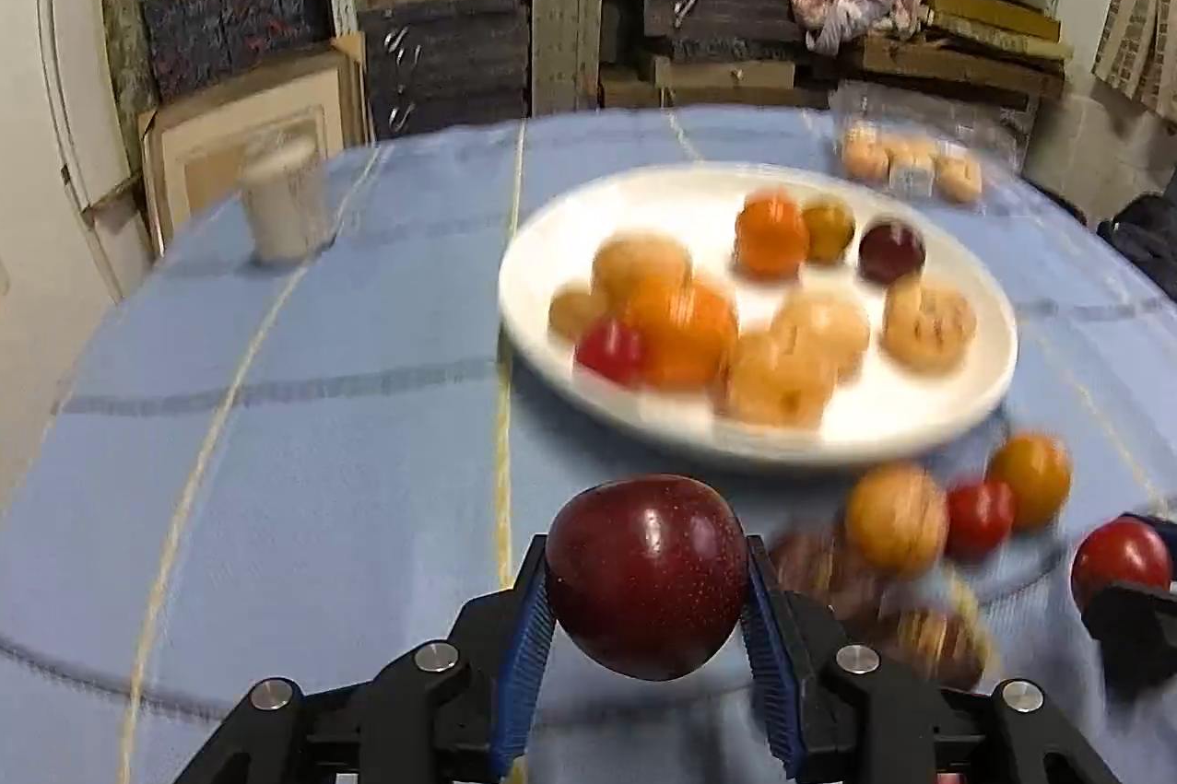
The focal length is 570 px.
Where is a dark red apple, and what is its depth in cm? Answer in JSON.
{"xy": [647, 578], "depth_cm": 9.4}
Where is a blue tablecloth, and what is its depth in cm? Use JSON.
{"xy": [297, 481], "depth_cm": 20.5}
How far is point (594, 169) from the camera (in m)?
0.45
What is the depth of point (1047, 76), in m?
1.10
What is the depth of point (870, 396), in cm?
23.6
